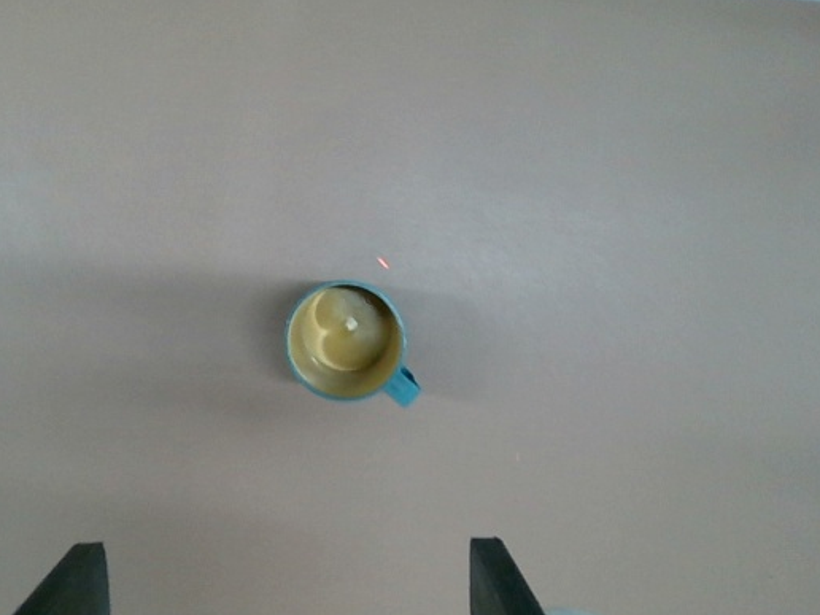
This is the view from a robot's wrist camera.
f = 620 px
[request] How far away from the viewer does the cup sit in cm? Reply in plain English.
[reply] 50.0 cm.
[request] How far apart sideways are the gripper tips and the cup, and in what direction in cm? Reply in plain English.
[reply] Roughly 2.7 cm right.
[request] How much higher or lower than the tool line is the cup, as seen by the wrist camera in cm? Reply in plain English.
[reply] Approximately 1.9 cm up.
